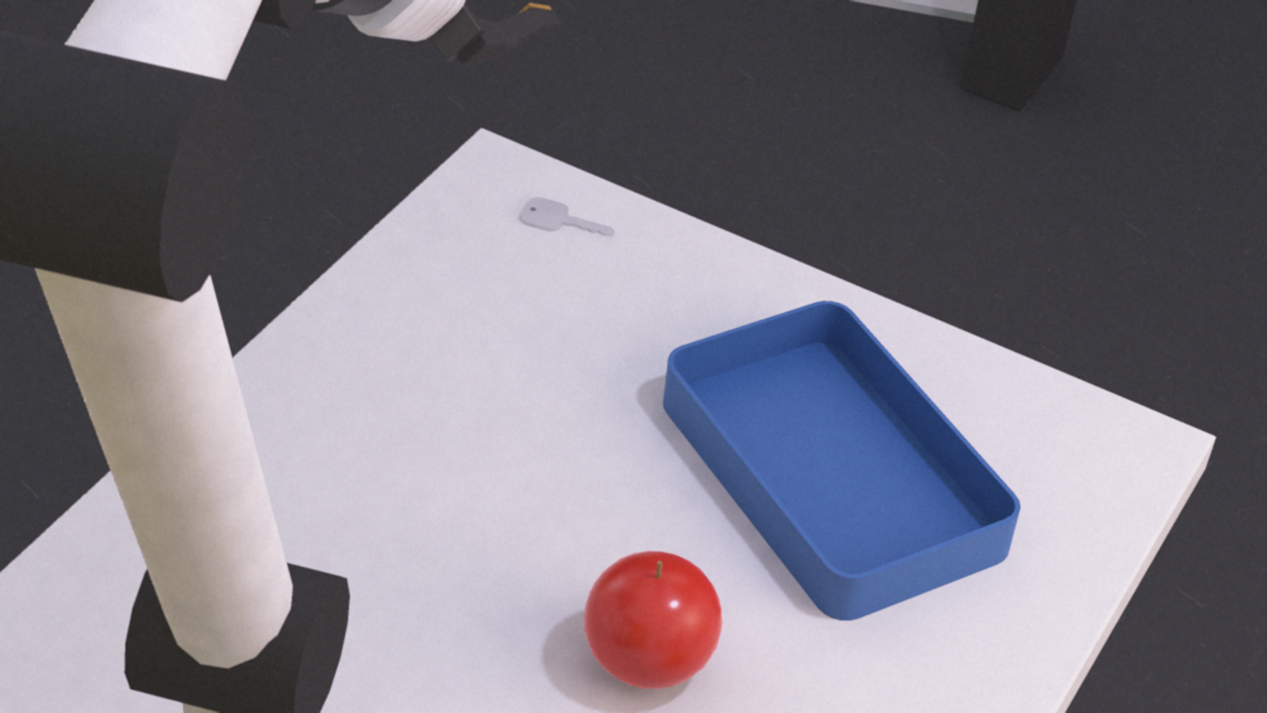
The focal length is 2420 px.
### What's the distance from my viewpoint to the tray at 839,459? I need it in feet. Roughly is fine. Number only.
4

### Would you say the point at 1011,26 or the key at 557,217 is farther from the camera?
point at 1011,26

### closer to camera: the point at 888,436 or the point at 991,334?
point at 888,436

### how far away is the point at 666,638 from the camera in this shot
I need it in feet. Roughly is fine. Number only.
4

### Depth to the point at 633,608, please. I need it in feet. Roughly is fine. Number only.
4

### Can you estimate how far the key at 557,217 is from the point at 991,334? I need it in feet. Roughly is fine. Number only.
3

